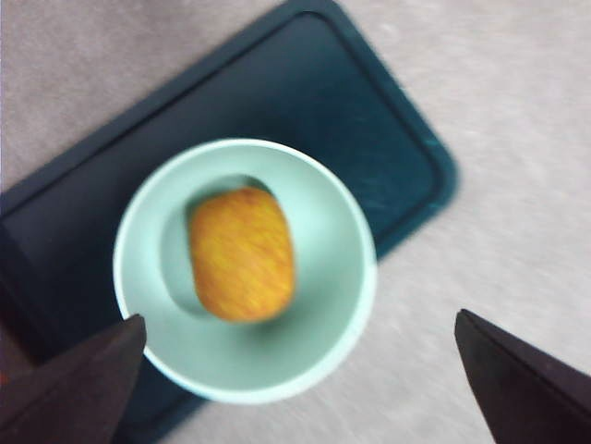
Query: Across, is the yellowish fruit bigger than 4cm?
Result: Yep.
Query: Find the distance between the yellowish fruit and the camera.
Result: 20.9cm.
